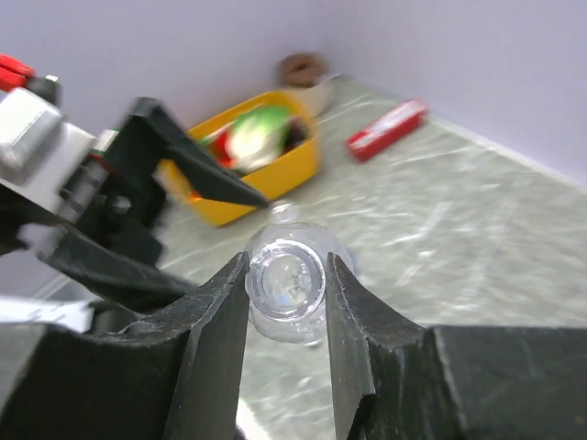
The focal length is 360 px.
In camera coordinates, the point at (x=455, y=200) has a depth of 27.1 in.
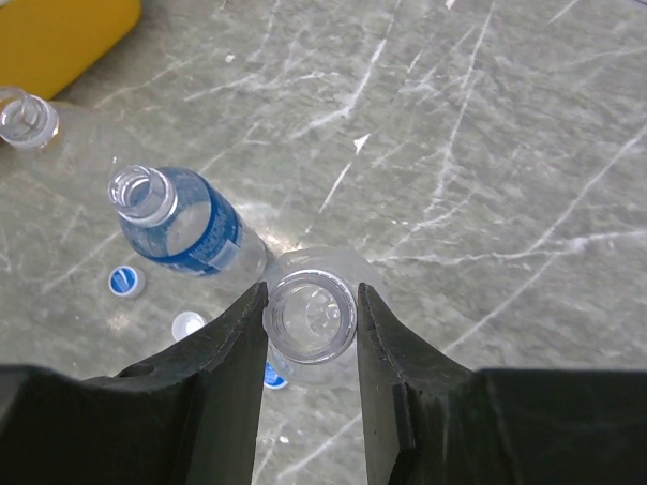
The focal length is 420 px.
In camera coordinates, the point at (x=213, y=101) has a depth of 17.9 in.
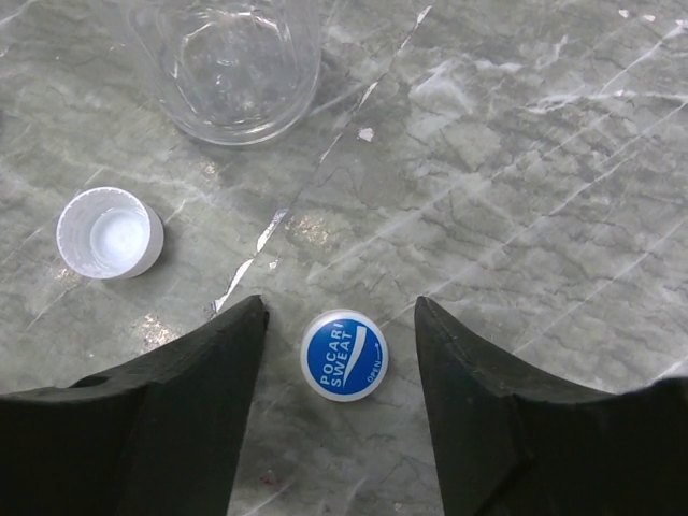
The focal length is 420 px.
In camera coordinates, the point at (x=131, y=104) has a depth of 6.3 in.
